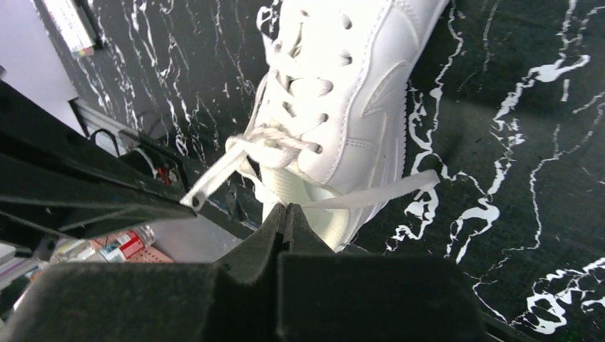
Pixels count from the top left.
**Question:** Between point (486, 284) and point (577, 19), what's the distance?
1: 15 inches 2: 8 inches
**Answer:** 2

**Question:** Range to point (247, 23)?
1: 10 inches 2: 44 inches 3: 21 inches
**Answer:** 1

**Question:** Now determine: point (135, 201) or point (577, 19), which is farther from the camera?
1: point (135, 201) 2: point (577, 19)
**Answer:** 1

**Question:** Which is farther from the spot the photo was taken from, point (379, 75) or point (486, 284)?
1: point (379, 75) 2: point (486, 284)
**Answer:** 2

**Question:** So how far away from us is point (425, 135) in this picture?
1: 35 inches 2: 8 inches 3: 17 inches 4: 4 inches
**Answer:** 2

**Question:** What distance is point (484, 293) from the camera at?
1: 5 inches 2: 14 inches 3: 10 inches 4: 7 inches
**Answer:** 3

**Question:** I'd like to know the distance between point (425, 135) and point (379, 75).
1: 4 inches 2: 6 inches 3: 2 inches 4: 3 inches
**Answer:** 1

